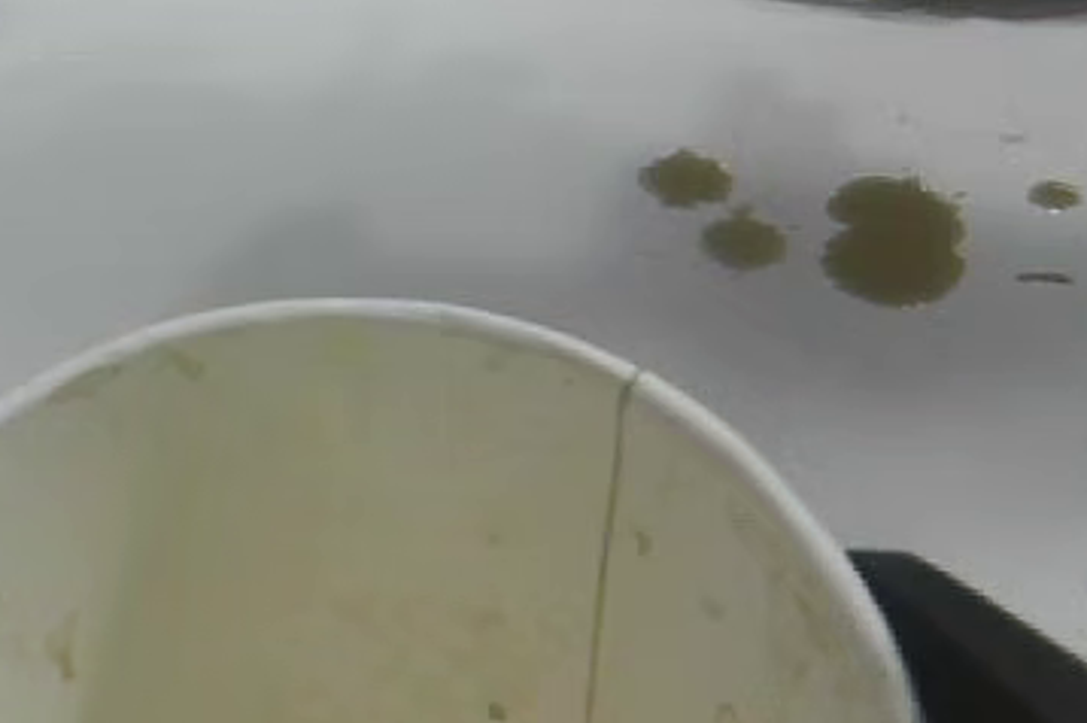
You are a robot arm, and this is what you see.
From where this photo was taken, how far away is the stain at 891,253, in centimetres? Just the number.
28.2

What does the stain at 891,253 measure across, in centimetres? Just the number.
2.3

